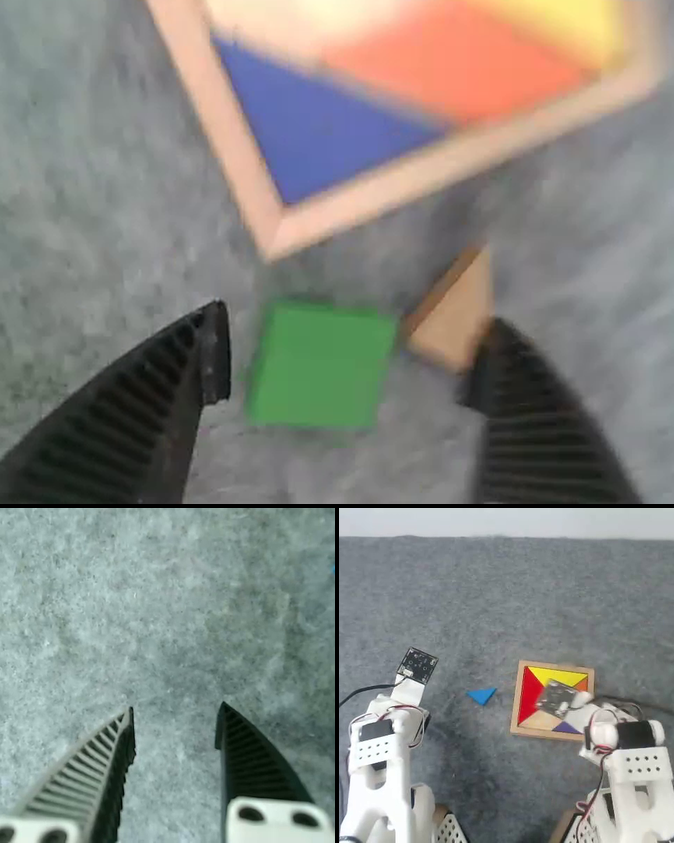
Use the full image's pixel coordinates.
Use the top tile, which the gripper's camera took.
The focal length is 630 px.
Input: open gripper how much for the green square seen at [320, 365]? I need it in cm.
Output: ~3.9 cm
